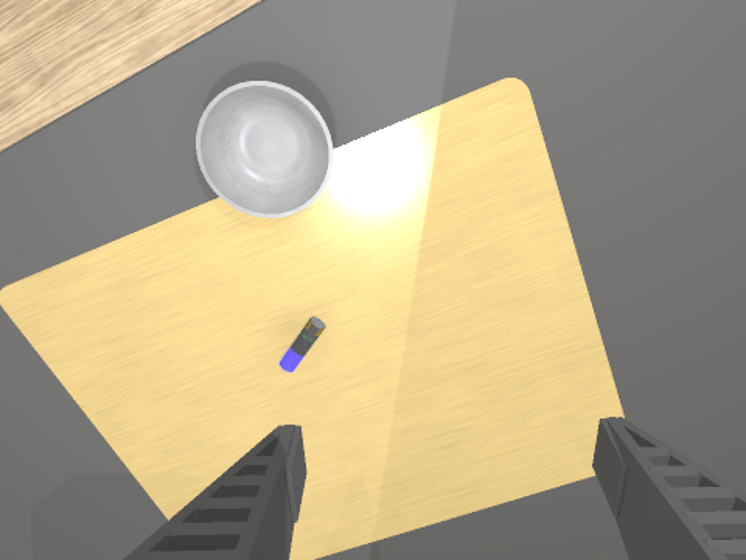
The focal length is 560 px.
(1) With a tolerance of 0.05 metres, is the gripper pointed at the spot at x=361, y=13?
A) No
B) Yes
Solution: A
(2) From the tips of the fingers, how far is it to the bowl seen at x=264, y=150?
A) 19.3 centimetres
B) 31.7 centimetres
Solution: B
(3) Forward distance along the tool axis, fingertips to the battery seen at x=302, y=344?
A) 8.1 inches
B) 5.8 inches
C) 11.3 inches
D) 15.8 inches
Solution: C
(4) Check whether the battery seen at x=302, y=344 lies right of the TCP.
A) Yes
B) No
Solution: B
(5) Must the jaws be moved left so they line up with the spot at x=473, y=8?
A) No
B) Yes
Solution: A
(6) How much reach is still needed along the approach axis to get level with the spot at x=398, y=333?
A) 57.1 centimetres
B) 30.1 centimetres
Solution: B
